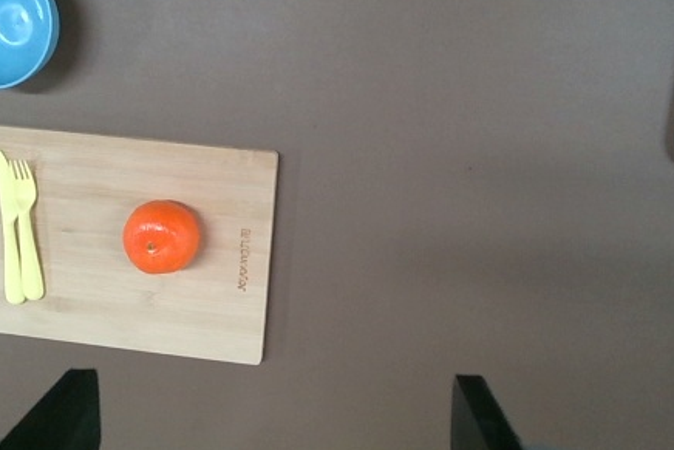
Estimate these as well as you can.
The span of the orange at (163, 228) from edge to edge is 8 cm.
The camera is separated from the orange at (163, 228) by 59 cm.
